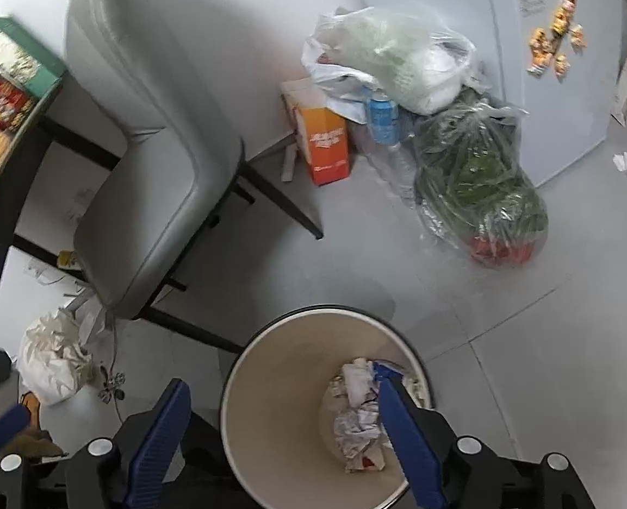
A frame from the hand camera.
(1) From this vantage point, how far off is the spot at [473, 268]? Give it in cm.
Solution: 73.8 cm or so.
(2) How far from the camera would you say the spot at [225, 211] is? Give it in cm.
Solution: Depth: 113.1 cm.
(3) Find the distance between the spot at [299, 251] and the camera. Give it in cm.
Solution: Maybe 95.0 cm.
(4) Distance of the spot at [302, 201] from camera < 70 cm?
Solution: no
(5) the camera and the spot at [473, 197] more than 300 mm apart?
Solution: yes
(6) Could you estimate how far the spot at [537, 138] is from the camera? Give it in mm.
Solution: The spot at [537, 138] sits about 571 mm away.
